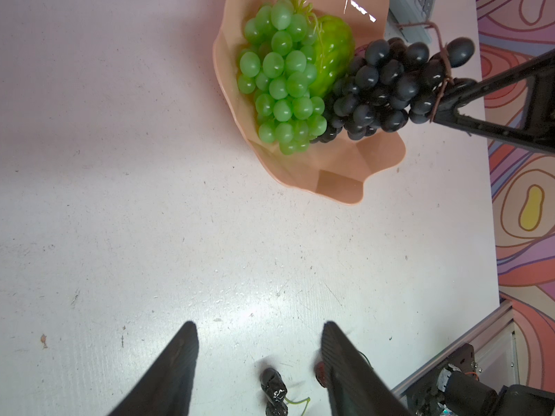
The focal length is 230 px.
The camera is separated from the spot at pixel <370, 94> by 218 mm.
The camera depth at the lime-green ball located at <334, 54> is 234 mm.
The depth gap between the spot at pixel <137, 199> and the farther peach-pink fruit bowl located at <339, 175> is 76 mm.
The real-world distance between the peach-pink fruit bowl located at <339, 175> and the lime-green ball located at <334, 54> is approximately 118 mm.
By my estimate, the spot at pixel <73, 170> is 181 mm from the camera.
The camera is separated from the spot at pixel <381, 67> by 209 mm.
